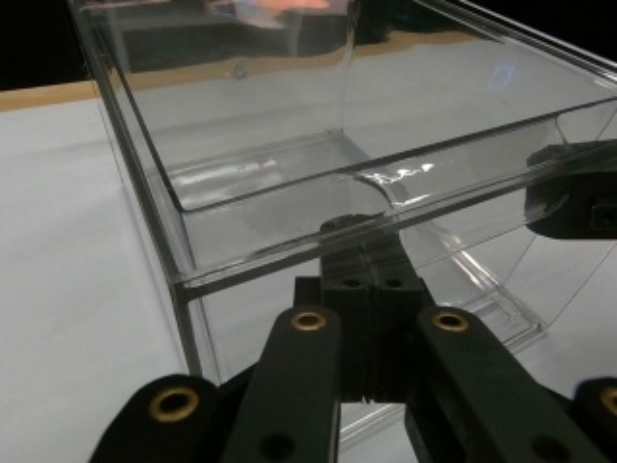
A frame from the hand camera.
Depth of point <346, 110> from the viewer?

299 mm

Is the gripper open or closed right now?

It looks closed.

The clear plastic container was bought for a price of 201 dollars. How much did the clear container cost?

The clear container cost 201 dollars.

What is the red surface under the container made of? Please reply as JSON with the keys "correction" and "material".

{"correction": "The surface under the container is white, not red.", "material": "unclear from the photo"}

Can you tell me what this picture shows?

A black robotic gripper reaches toward a clear plastic container standing on a white surface, with a dark background behind.

